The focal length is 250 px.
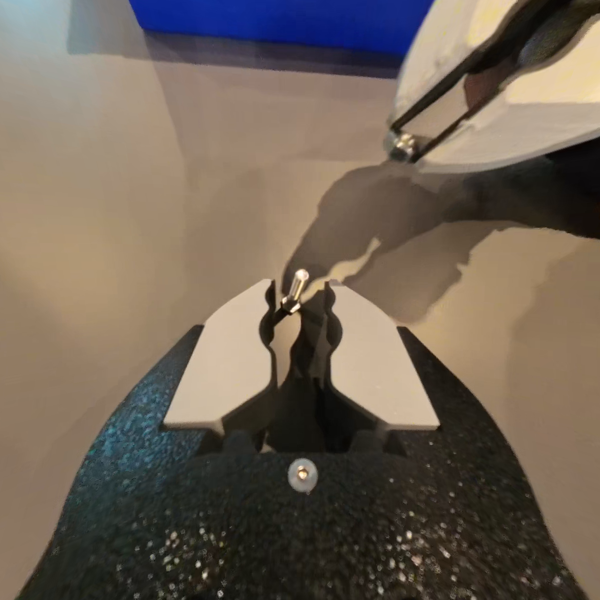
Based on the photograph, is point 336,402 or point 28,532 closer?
point 336,402

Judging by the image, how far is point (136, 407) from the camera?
6.6 cm

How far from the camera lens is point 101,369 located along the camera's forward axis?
4.85 inches

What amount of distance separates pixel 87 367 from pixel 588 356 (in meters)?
0.30

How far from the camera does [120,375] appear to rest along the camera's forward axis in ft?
0.41

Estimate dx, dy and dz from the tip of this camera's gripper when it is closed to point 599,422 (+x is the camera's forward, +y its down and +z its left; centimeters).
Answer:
(1.0, 8.4, -18.3)

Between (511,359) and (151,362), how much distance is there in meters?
0.21

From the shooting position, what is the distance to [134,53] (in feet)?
0.60

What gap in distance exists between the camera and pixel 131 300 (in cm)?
13.5

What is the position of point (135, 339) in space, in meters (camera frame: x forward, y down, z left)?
(0.129, 0.020, 0.085)

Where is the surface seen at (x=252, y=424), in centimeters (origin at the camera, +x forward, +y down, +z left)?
(7.1, 3.5, 1.3)

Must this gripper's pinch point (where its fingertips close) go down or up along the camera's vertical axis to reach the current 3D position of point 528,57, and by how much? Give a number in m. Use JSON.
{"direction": "up", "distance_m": 0.097}

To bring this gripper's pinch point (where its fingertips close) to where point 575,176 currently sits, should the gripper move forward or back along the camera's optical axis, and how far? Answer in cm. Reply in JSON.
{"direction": "forward", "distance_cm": 6.7}

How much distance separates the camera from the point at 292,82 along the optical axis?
0.20 meters

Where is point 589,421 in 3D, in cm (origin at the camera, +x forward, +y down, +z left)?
(15.3, 7.4, -17.6)

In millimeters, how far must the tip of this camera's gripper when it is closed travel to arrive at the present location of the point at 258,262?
30

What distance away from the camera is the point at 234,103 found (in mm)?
184

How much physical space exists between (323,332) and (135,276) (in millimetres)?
109

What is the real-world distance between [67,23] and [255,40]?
0.13m

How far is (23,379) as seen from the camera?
0.12 metres

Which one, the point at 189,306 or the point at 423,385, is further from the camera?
the point at 189,306

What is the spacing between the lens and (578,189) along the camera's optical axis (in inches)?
8.34

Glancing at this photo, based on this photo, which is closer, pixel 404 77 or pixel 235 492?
pixel 235 492

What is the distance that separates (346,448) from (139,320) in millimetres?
127

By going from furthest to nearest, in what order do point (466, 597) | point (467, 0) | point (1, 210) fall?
point (1, 210) → point (467, 0) → point (466, 597)

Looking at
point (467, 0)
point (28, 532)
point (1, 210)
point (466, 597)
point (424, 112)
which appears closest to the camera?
point (466, 597)

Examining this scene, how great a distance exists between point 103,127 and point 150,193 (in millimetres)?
58
